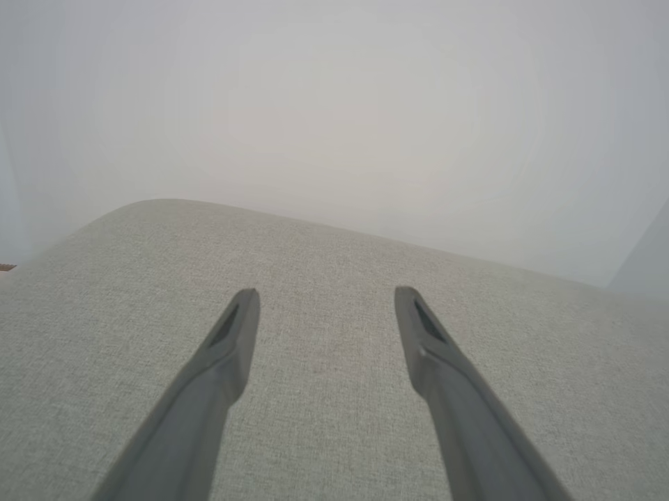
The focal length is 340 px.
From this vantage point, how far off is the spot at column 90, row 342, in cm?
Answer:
25.4 cm
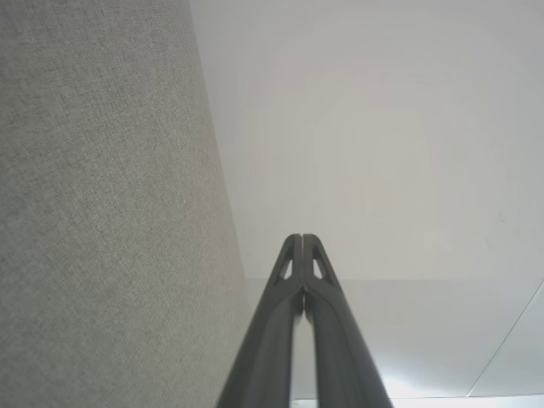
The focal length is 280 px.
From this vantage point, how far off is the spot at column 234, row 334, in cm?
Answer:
49.3 cm
